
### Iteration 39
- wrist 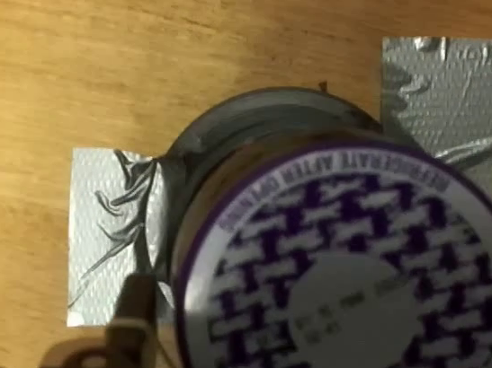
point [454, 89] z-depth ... 25.6 cm
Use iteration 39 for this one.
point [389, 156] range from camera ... 13.3 cm

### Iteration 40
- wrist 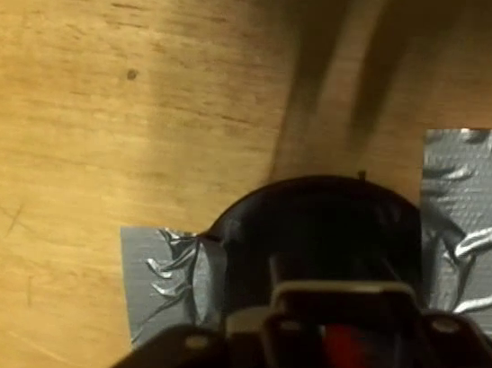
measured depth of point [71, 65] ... 24.0 cm
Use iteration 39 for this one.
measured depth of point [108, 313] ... 26.0 cm

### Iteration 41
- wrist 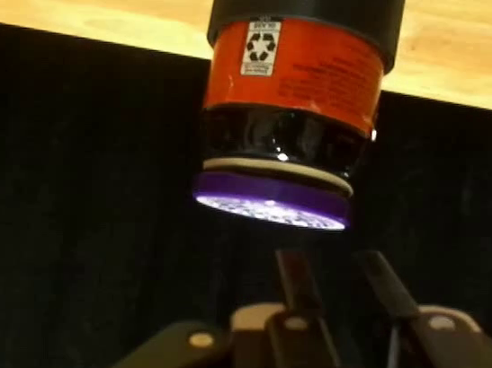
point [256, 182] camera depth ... 24.9 cm
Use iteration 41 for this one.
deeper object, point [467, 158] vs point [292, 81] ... Point [467, 158]
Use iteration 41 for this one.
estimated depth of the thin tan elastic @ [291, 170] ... 25.1 cm
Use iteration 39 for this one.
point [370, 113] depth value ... 25.6 cm
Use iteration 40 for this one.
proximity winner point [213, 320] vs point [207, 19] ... Point [207, 19]
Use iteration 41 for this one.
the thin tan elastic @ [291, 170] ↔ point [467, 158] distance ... 66.7 cm
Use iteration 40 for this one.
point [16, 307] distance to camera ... 30.1 cm
